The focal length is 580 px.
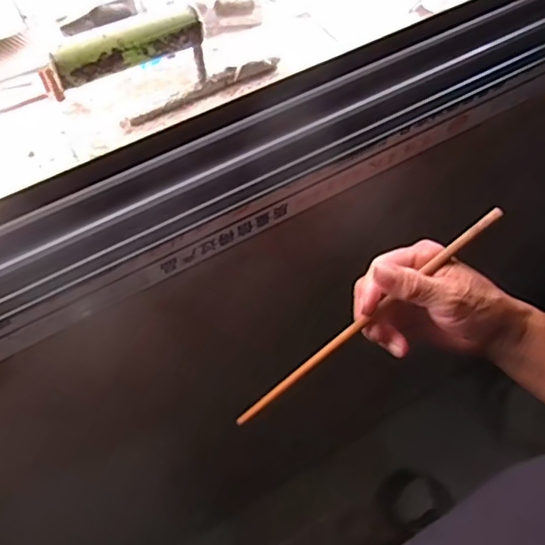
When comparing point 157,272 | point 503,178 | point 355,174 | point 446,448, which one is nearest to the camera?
point 157,272

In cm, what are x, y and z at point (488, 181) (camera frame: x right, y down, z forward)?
(38.0, -16.1, 101.3)

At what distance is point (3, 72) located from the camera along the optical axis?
1013mm

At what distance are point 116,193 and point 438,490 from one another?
32.9 centimetres

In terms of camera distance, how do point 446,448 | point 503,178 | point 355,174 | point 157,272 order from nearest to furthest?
point 157,272 → point 355,174 → point 503,178 → point 446,448

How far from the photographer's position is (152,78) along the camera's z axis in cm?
51.0

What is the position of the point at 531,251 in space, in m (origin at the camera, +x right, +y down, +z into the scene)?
(0.476, -0.038, 1.058)

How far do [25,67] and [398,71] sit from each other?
2.613 ft

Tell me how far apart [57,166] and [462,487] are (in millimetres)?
1137

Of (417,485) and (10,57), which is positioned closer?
(417,485)

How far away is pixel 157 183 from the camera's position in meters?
0.446

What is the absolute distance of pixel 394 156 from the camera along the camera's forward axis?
18.16 inches

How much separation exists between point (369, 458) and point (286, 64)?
6.273ft

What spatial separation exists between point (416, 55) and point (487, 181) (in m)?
0.590

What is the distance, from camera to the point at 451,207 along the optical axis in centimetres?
106.9

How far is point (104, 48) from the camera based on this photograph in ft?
1.348

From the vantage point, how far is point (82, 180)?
428 mm

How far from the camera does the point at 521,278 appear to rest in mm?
1081

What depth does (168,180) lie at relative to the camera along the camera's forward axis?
0.447 metres

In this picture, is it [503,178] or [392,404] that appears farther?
[392,404]

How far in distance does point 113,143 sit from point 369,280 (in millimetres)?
238

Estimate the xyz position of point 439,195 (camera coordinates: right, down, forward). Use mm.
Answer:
(309, -143, 1068)

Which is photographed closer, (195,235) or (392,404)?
(195,235)
